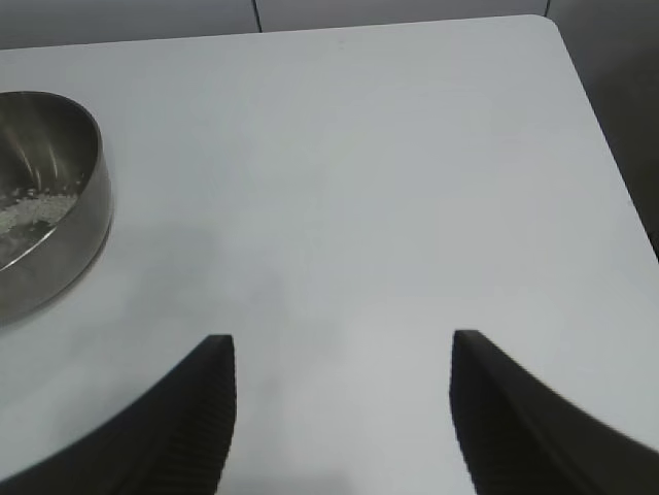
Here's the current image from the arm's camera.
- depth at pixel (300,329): 34.6 cm.
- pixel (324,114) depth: 48.5 cm.
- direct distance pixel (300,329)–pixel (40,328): 17.6 cm.
